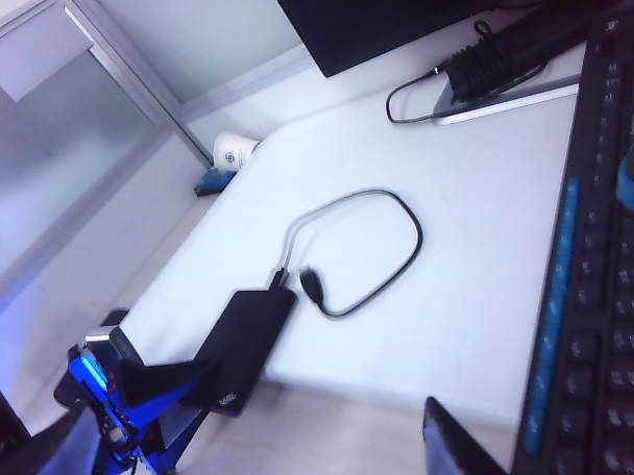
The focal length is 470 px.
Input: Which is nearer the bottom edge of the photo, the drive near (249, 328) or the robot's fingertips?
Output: The robot's fingertips.
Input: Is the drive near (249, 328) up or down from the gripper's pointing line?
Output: Down.
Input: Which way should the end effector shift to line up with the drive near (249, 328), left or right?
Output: Left.
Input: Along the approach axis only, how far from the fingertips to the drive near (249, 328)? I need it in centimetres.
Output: 25.1 centimetres.
